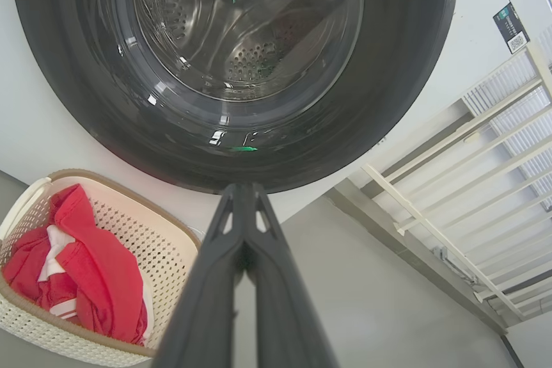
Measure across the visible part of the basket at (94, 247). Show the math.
Actual size ~ 23.3 cm
Edges: (51, 350), (121, 187)
Apparent size = sqrt((121 - 51)**2 + (350 - 187)**2) = 177 px
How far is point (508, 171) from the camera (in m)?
1.49
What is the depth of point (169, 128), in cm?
43.5
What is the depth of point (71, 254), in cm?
40.3
